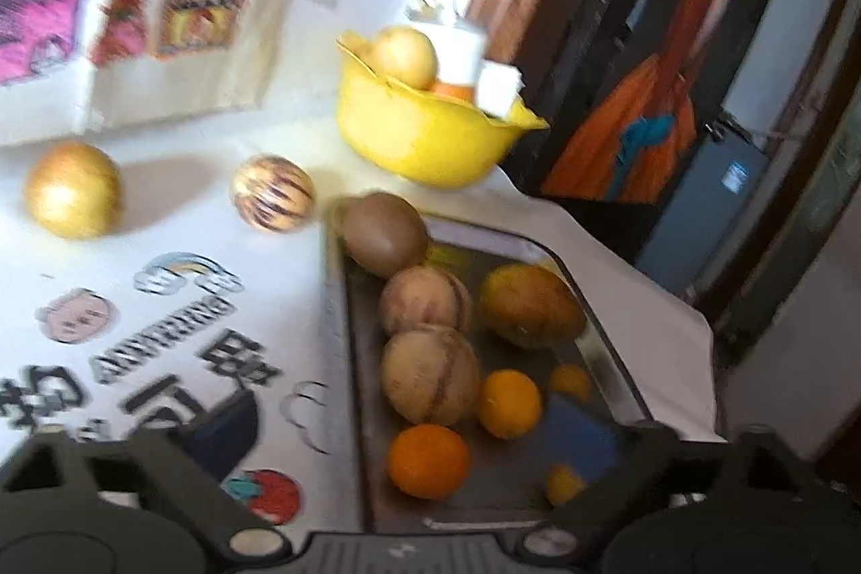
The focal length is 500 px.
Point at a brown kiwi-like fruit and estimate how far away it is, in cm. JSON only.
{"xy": [385, 233], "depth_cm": 30.7}
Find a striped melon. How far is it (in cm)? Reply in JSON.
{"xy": [272, 194], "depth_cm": 29.4}
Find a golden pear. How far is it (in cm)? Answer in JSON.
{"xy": [73, 200], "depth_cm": 21.8}
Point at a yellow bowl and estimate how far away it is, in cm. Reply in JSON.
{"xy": [426, 139], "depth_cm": 41.7}
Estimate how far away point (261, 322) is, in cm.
25.5
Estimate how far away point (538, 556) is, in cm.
5.6
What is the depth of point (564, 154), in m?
0.853
